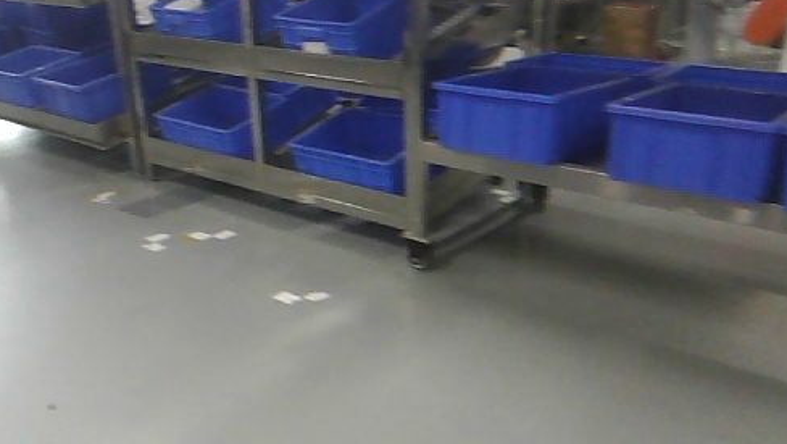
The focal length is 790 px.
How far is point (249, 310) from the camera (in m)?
2.161
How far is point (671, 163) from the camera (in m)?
1.765
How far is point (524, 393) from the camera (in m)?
1.754
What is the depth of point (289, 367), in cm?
187.9
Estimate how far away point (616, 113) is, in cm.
175.2
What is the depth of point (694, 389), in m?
1.763
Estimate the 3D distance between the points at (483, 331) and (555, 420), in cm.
39.9
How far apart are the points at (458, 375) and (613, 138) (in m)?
0.642
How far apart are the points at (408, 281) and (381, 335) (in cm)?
36.1
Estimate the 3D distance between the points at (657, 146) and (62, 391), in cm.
145.1
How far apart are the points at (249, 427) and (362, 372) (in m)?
0.337
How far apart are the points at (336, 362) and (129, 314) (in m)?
0.626
